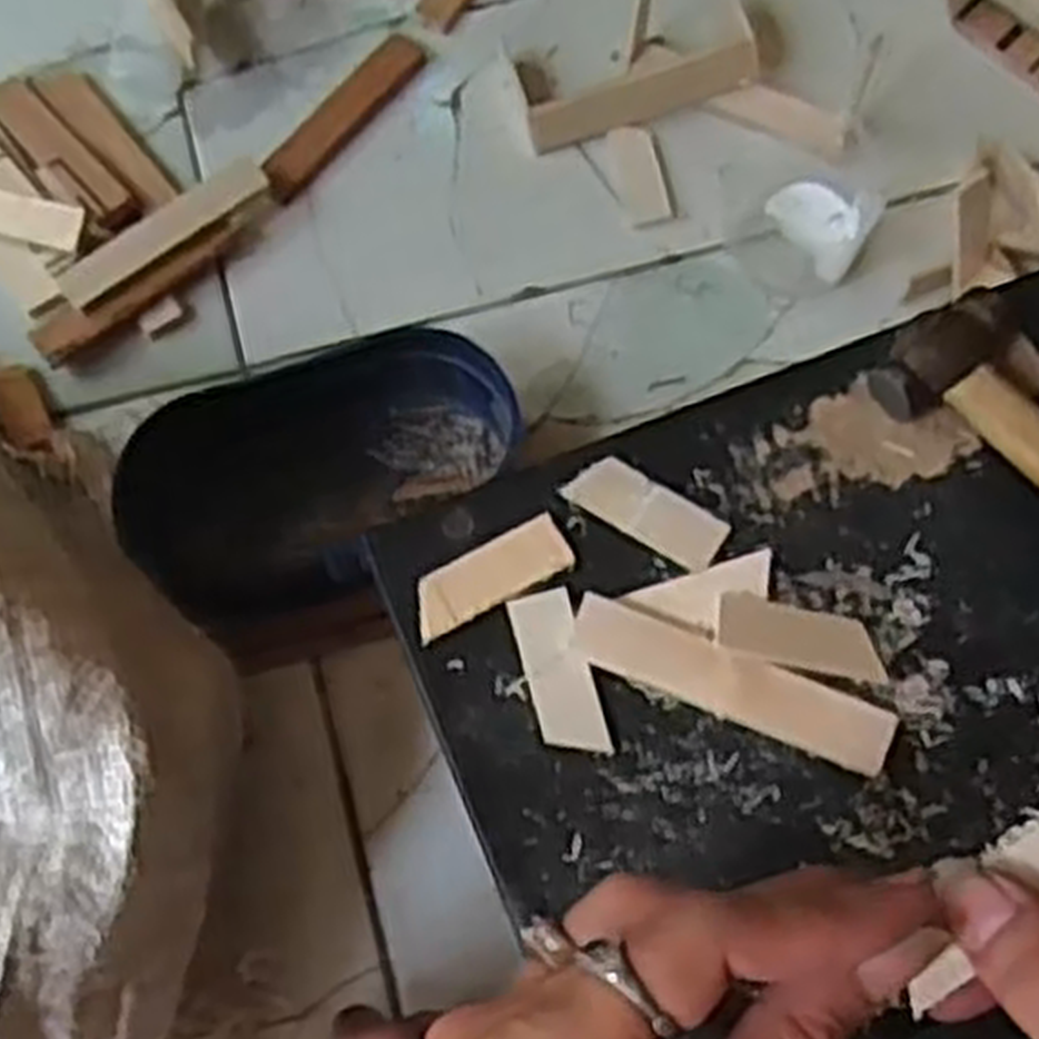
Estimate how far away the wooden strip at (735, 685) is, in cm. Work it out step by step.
Opposite edges: (574, 622), (890, 748)
True size ≈ 10.1 cm
Size in pixels = √((890 − 574)² + (748 − 622)²) = 340 px
Focal length ≈ 1390 px
Distance = focal length × true size ÷ size in pixels = 1390 × 10.1 ÷ 340 = 41.3 cm
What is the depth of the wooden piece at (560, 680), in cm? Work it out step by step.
Opposite edges: (534, 593), (582, 752)
True size ≈ 5.0 cm
Size in pixels = √((582 − 534)² + (752 − 593)²) = 166 px
Distance = focal length × true size ÷ size in pixels = 1390 × 5.0 ÷ 166 = 41.9 cm
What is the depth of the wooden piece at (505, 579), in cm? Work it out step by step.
Opposite edges: (418, 615), (565, 537)
True size ≈ 5.1 cm
Size in pixels = √((565 − 418)² + (615 − 537)²) = 166 px
Distance = focal length × true size ÷ size in pixels = 1390 × 5.1 ÷ 166 = 42.7 cm
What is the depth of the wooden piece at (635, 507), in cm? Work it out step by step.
Opposite edges: (579, 474), (718, 554)
True size ≈ 5.0 cm
Size in pixels = √((718 − 579)² + (554 − 474)²) = 160 px
Distance = focal length × true size ÷ size in pixels = 1390 × 5.0 ÷ 160 = 43.4 cm
